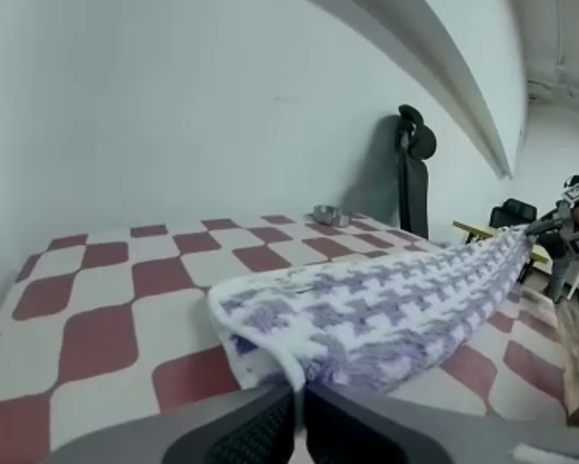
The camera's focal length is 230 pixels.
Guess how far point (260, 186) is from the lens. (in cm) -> The camera is 58.7cm from point (260, 186).
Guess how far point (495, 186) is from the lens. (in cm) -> The camera is 229.6cm from point (495, 186).
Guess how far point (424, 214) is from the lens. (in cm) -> The camera is 96.5cm from point (424, 214).
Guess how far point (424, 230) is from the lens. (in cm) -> The camera is 96.8cm from point (424, 230).
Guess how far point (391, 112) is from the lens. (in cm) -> The camera is 81.5cm from point (391, 112).
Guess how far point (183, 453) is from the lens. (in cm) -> The camera is 4.0cm from point (183, 453).
